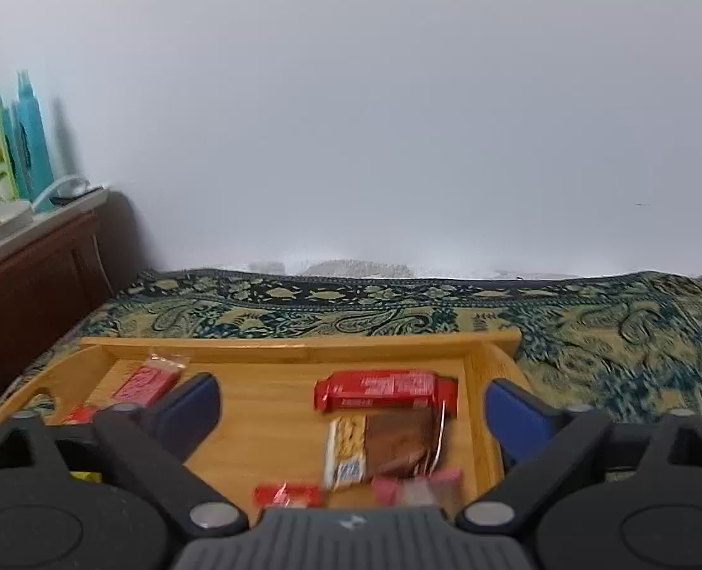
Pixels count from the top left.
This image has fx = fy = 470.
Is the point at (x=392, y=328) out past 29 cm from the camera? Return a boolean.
true
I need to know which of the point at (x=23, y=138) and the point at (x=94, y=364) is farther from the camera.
the point at (x=23, y=138)
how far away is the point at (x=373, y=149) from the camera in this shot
approx. 52.5 cm
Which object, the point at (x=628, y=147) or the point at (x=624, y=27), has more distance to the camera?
the point at (x=628, y=147)
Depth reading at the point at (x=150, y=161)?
approx. 59.6 cm
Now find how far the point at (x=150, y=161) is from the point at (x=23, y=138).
approx. 21.3 cm
